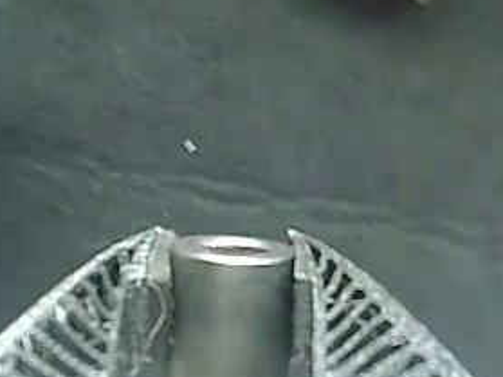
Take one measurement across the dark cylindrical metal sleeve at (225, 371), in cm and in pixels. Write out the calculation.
Actual size ≈ 1.9 cm
Edge pixels: (168, 369), (286, 374)
Size in the image = √((286 - 168)² + (374 - 369)²) = 118 px
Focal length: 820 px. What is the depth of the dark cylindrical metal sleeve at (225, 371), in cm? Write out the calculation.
Depth = focal length · actual size / size in the image = 820 · 1.9 / 118 = 13.2 cm
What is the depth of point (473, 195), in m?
0.324
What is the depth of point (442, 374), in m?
0.097
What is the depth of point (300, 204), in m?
0.328
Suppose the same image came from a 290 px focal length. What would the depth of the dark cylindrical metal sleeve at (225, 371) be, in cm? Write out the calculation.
Depth = focal length · actual size / size in the image = 290 · 1.9 / 118 = 4.7 cm
